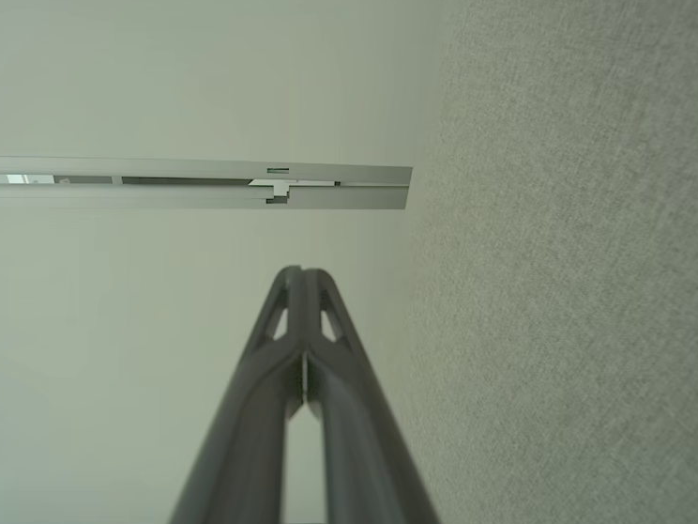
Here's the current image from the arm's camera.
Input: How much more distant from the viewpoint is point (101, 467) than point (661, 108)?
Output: about 31.7 in
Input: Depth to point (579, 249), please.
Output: about 7.7 in
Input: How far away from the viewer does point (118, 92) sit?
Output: about 23.8 in
